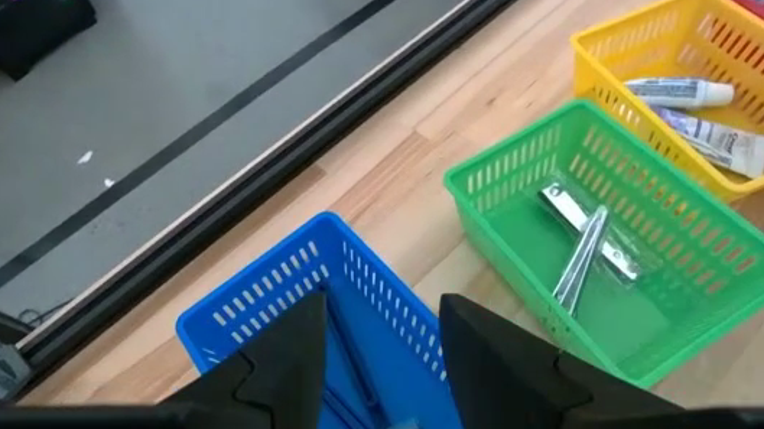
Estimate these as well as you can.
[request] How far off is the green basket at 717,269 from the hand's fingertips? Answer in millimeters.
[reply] 252
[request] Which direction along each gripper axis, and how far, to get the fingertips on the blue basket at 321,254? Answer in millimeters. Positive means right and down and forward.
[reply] -25, 56, 178
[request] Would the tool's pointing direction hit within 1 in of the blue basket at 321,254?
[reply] No.
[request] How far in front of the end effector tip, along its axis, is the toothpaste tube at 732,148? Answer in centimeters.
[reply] 22.1
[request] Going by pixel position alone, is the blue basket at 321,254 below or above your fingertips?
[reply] Above.
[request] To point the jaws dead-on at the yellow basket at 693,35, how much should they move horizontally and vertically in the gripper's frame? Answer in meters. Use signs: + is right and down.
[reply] 0.253, -0.079
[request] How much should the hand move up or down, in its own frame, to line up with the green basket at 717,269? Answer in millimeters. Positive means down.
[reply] 51
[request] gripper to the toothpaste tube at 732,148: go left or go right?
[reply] right
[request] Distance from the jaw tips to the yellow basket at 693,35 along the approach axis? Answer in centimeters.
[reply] 28.4
